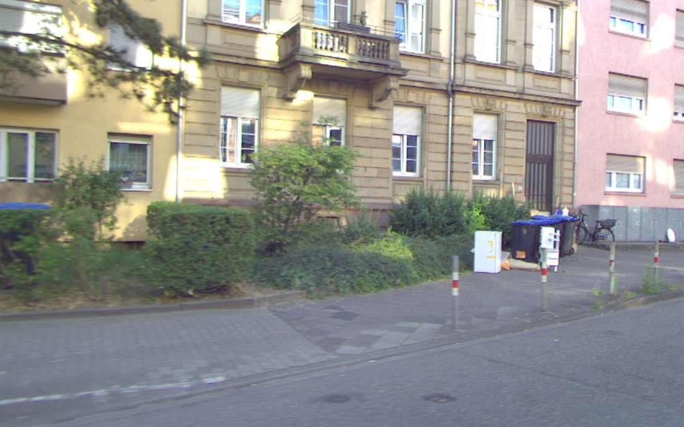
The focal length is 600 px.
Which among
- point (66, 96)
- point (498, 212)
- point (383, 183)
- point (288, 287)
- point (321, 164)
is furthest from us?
point (383, 183)

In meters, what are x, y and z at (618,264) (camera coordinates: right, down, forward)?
(6.53, 1.17, 14.08)

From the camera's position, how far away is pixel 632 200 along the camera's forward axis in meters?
22.6

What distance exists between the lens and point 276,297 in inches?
350

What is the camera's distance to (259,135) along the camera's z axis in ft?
53.3

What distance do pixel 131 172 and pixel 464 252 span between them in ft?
27.5

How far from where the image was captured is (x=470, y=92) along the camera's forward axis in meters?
18.9

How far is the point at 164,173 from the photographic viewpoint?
1509cm

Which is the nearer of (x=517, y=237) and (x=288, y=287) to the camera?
(x=288, y=287)

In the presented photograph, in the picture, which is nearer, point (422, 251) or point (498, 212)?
point (422, 251)

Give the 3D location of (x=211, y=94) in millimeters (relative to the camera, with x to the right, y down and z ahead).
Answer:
(-3353, -2973, 15626)

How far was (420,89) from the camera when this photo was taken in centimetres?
1832

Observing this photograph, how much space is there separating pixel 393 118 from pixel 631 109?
1041 centimetres

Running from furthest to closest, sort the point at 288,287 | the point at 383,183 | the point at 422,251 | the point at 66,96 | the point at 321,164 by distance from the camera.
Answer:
1. the point at 383,183
2. the point at 66,96
3. the point at 422,251
4. the point at 321,164
5. the point at 288,287

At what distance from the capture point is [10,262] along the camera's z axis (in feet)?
24.5

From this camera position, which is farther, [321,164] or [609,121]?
[609,121]

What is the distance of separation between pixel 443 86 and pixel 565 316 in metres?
11.2

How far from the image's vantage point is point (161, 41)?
8.84 meters

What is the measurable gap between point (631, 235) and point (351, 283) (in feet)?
49.3

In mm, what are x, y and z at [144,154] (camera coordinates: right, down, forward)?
(-4920, -1411, 15142)

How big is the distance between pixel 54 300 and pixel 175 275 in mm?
1486

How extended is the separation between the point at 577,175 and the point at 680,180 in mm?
5922

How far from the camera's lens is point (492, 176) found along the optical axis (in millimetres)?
19322
